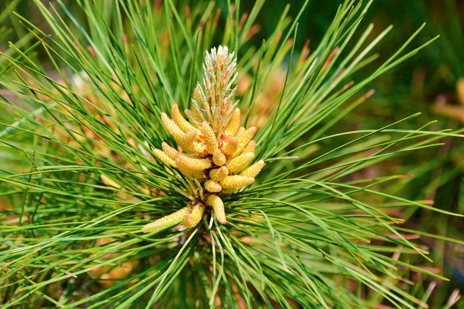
Planning a pinch grasp on the cluster of pollen cone seen at x=209, y=143: how wide is it, in inches?
approx. 1.7 inches
What does the cluster of pollen cone seen at x=209, y=143 measure lengthwise, in inches?
approx. 3.5 inches
Depth to the cluster of pollen cone seen at x=209, y=143, please. Give it in inches.
approx. 10.9 inches
